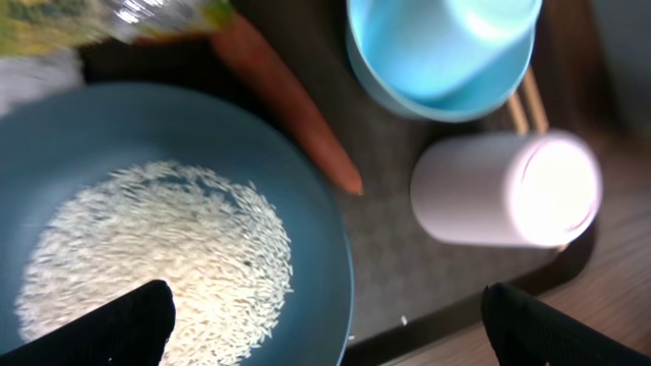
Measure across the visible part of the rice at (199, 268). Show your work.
True span ≈ 14.2 cm
Opposite edges: (39, 241), (289, 284)
Apparent span = √((289 − 39)² + (284 − 241)²) = 254 px
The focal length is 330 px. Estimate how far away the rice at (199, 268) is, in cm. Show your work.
Depth = focal length × true span / apparent span = 330 × 14.2 / 254 = 18.4 cm
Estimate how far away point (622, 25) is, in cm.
27.3
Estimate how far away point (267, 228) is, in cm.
20.9
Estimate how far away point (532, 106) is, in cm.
25.7
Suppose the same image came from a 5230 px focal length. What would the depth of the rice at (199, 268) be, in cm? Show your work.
Depth = focal length × true span / apparent span = 5230 × 14.2 / 254 = 292.4 cm
